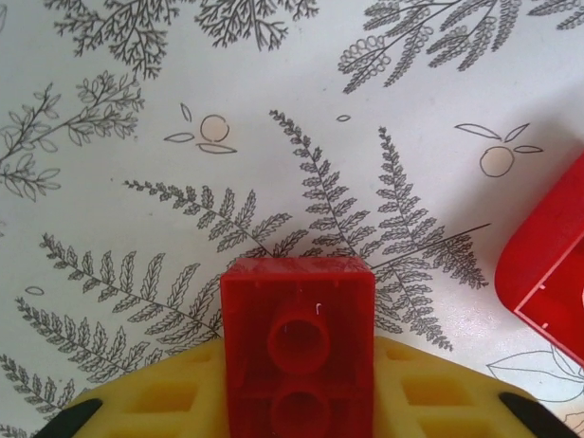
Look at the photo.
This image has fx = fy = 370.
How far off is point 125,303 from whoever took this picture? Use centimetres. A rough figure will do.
10 centimetres
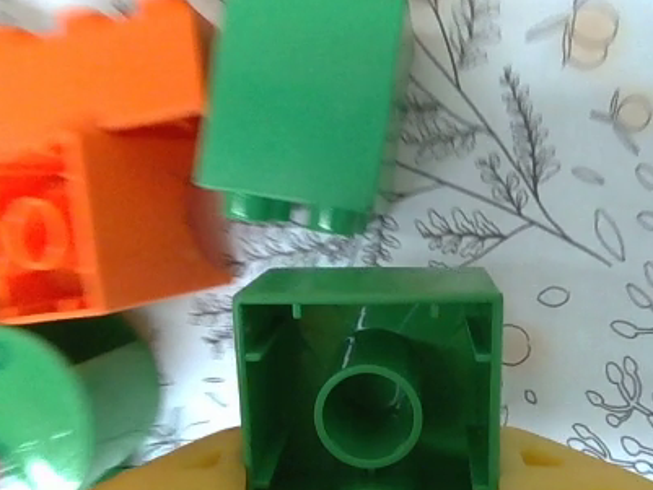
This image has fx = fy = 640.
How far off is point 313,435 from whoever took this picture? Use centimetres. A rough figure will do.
9 centimetres
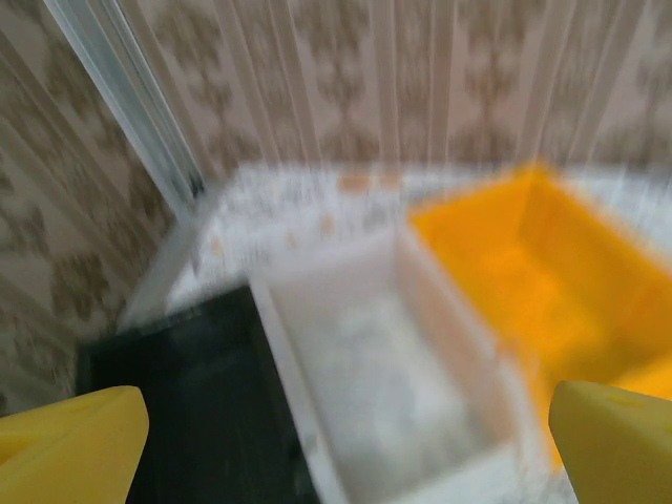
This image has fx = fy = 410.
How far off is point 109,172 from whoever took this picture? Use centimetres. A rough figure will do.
42 centimetres
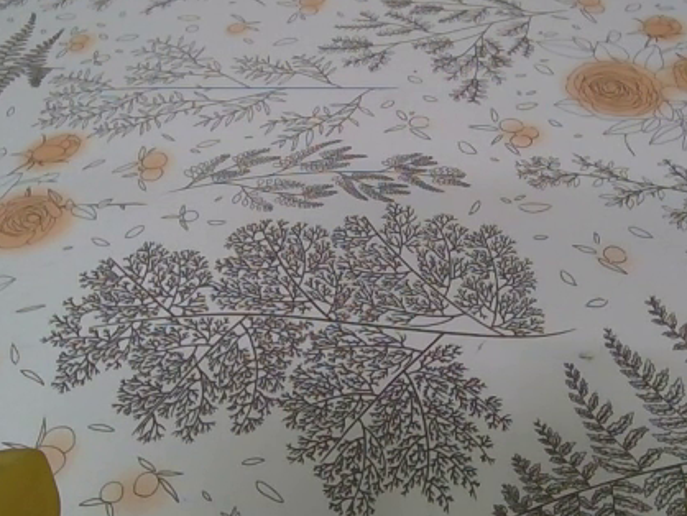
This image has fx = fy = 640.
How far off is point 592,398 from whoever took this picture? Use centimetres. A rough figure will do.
18 centimetres
